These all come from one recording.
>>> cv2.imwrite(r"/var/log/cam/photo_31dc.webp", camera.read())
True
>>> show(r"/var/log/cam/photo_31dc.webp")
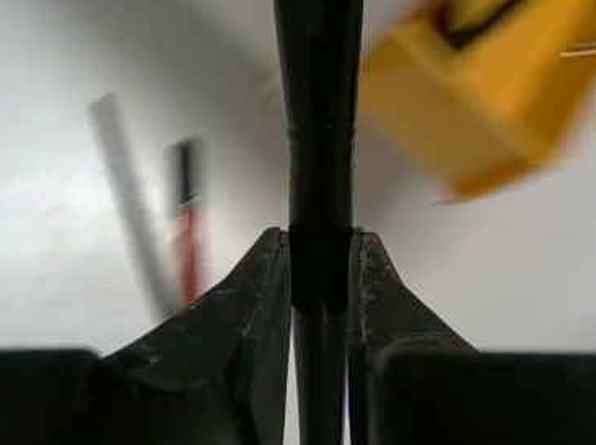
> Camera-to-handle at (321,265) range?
about 13 cm
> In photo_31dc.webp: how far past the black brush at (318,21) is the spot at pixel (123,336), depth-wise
about 25 cm
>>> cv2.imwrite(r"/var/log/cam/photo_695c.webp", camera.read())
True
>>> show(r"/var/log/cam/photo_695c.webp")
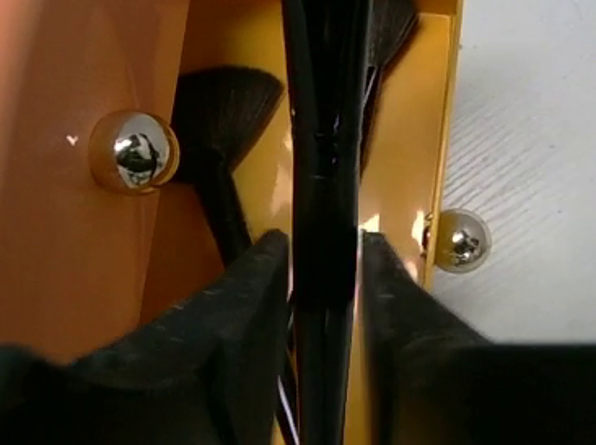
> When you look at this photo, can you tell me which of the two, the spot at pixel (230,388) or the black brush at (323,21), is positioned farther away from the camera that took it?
the black brush at (323,21)
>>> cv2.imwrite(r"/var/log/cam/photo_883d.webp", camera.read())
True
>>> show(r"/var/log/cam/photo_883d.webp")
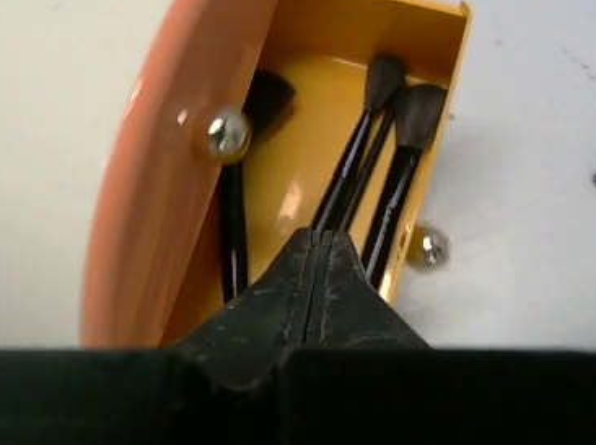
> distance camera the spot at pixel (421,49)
about 33 cm
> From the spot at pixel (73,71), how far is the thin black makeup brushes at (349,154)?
about 17 cm
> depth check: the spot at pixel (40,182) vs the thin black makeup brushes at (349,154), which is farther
the thin black makeup brushes at (349,154)
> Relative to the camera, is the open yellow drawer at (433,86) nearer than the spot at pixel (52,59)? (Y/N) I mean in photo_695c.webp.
N
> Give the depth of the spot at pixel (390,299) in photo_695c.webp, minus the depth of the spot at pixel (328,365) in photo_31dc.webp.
-4 cm
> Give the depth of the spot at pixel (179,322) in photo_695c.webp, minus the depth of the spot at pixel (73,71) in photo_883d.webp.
-11 cm
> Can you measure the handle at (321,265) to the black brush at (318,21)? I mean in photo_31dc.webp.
about 5 cm
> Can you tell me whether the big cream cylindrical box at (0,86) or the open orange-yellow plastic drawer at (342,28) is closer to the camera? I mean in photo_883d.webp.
the big cream cylindrical box
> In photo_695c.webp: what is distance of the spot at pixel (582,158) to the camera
about 35 cm
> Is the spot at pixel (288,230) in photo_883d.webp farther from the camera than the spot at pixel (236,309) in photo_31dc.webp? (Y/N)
Y
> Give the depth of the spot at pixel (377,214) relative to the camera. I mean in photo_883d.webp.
about 34 cm
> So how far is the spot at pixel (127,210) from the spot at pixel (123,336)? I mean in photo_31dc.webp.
about 7 cm
